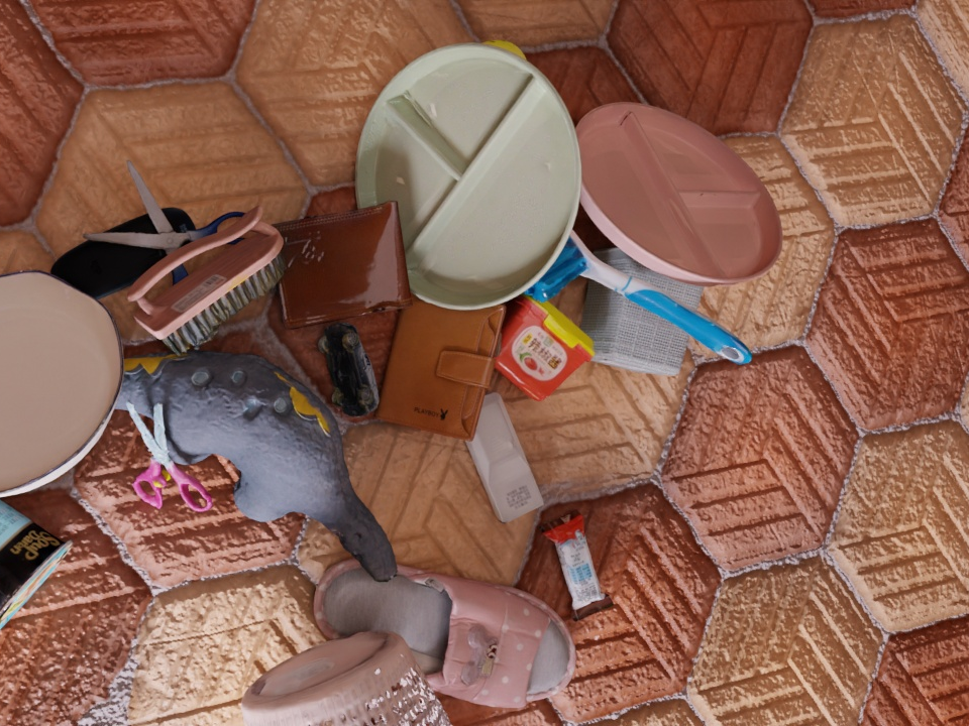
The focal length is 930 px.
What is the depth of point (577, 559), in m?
0.92
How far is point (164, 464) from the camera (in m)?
0.79
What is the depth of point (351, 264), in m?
0.84
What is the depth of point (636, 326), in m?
0.87
